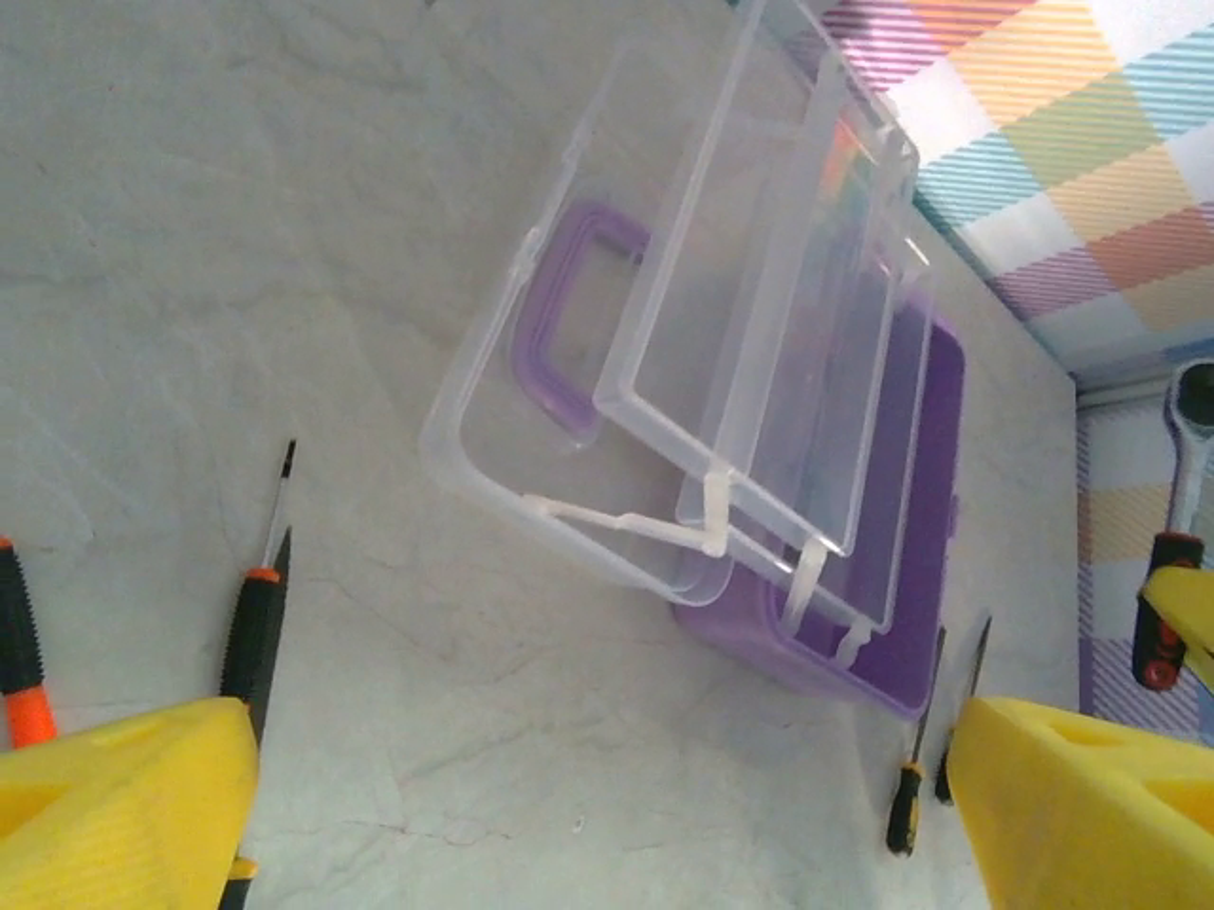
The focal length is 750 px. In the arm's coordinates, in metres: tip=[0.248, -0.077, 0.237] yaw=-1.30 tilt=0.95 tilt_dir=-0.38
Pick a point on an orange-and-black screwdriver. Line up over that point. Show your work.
Orange-and-black screwdriver: at (31, 721)
Where the gripper would land: (186, 682)
Gap right in the image ≈ -0.042 m
Gap up in the image ≈ -0.010 m
Image right, in the arm's axes = (cos(yaw), sin(yaw)) = (cos(-1.30), sin(-1.30)) = (0.267, -0.964)
Image up, in the arm's axes = (-sin(yaw), cos(yaw)) = (0.964, 0.267)
Move = gap right · image right + gap up · image up = -0.042 · (0.267, -0.964) + (-0.010) · (0.964, 0.267) = (-0.021, 0.038) m
Goal = tip + move = (0.248, -0.077) + (-0.021, 0.038) = (0.227, -0.039) m
Distance to move = √((-0.021)² + 0.038²) = 0.043 m
Lined up before the move (within 0.02 m)? 0.043 ≥ 0.02, so no
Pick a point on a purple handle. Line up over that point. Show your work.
Purple handle: at (588, 222)
Where the gripper would land: (186, 682)
Gap right in the image ≈ 0.166 m
Gap up in the image ≈ 0.235 m
Image right, in the arm's axes = (cos(yaw), sin(yaw)) = (cos(-1.30), sin(-1.30)) = (0.267, -0.964)
Image up, in the arm's axes = (-sin(yaw), cos(yaw)) = (0.964, 0.267)
Move = gap right · image right + gap up · image up = 0.166 · (0.267, -0.964) + 0.235 · (0.964, 0.267) = (0.271, -0.097) m
Goal = tip + move = (0.248, -0.077) + (0.271, -0.097) = (0.519, -0.174) m
Distance to move = √(0.271² + (-0.097)²) = 0.288 m
Lined up before the move (within 0.02 m)? 0.288 ≥ 0.02, so no
